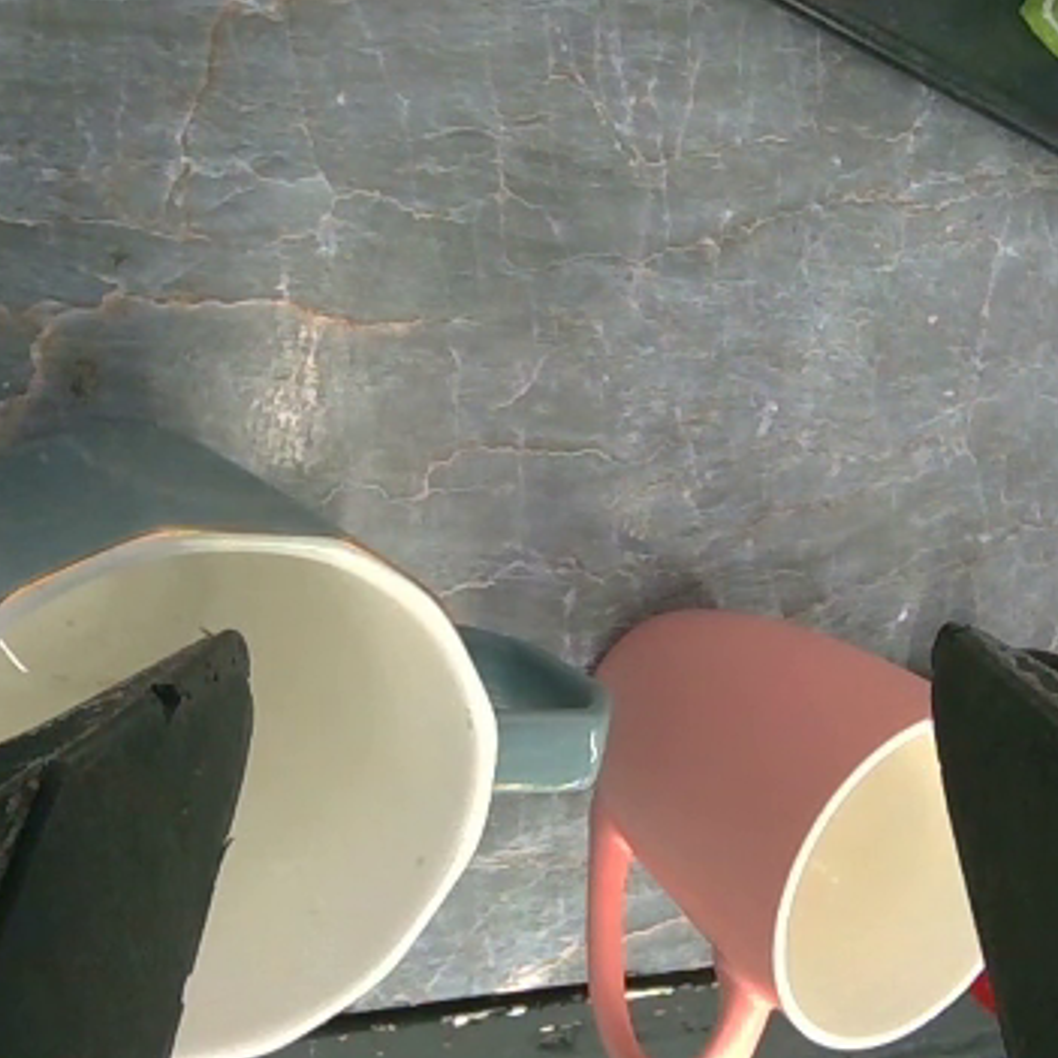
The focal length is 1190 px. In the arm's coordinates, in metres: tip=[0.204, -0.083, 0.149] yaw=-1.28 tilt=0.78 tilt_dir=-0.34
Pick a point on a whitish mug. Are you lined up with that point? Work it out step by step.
Whitish mug: pixel (348, 788)
Going straight down, the gripper lands at: (271, 453)
Offset right in the image ~ -0.016 m (measured parallel to the ground, though from here the point appears right of the landing spot)
Offset up in the image ~ -0.037 m
Image right, in the arm's axes = (cos(yaw), sin(yaw)) = (cos(-1.28), sin(-1.28)) = (0.287, -0.958)
Image up, in the arm's axes = (-sin(yaw), cos(yaw)) = (0.958, 0.287)
Move = offset right * image right + offset up * image up = -0.016 * (0.287, -0.958) + (-0.037) * (0.958, 0.287) = (-0.040, 0.005) m
Goal = tip + move = (0.204, -0.083) + (-0.040, 0.005) = (0.164, -0.078) m
Length of the move = sqrt((-0.040)**2 + 0.005**2) = 0.040 m
Lined up (within 0.02 m)? 0.040 >= 0.02, so no
